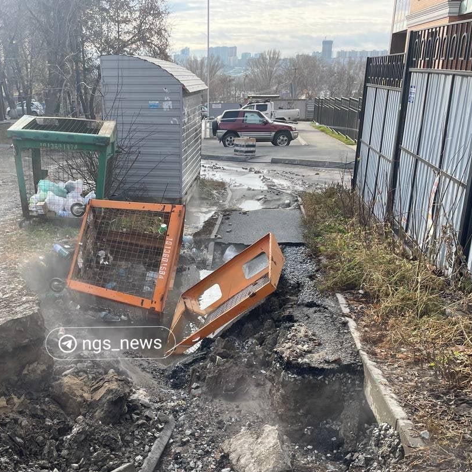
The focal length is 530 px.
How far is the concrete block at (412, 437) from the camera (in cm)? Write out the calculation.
Edges: (399, 418), (412, 454)
True span ≈ 25.0 cm
Span in the image = √((412 − 399)² + (454 − 418)²) = 38 px
Depth = focal length × true span / span in the image = 530 × 25.0 / 38 = 348.7 cm
